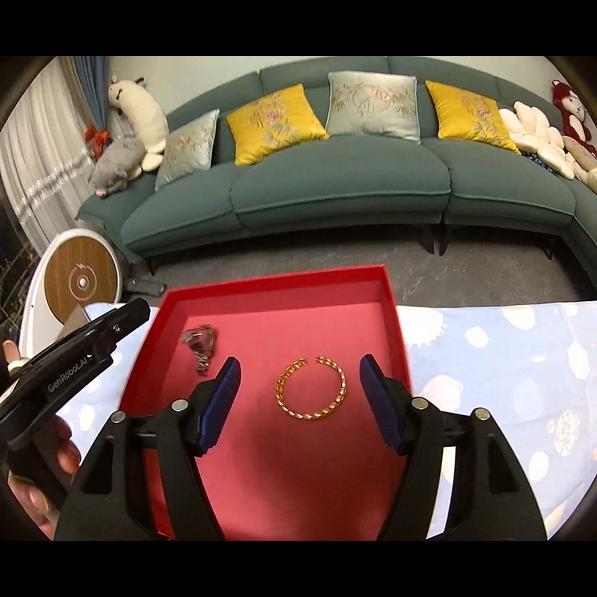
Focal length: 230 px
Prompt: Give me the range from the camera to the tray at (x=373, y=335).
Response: 19.9 centimetres.

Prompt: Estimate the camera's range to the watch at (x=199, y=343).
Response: 21.8 centimetres.

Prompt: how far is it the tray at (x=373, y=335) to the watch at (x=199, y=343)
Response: 17.1 centimetres.

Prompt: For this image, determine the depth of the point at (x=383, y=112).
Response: 66.2 centimetres.

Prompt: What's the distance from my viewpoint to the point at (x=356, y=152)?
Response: 62.0 centimetres.

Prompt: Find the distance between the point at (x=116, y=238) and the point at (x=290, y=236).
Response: 92.6 centimetres.

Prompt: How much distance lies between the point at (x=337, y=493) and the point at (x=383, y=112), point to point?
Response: 109.7 centimetres.

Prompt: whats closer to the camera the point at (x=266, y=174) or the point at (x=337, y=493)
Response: The point at (x=337, y=493).

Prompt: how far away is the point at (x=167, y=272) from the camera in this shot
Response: 114.3 centimetres.

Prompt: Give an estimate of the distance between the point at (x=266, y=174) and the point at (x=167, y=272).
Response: 83.4 centimetres.

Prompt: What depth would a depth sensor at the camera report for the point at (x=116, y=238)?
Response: 88.5 centimetres.

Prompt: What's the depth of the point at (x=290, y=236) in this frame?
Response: 105.7 centimetres.

